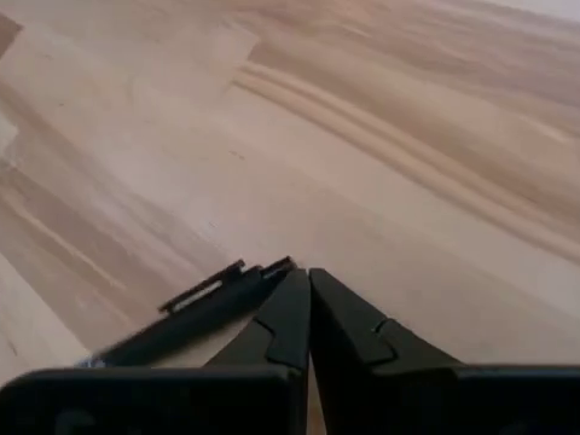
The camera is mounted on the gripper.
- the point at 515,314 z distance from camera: 97 mm
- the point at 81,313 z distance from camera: 133 mm
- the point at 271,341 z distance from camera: 65 mm
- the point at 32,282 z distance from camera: 144 mm
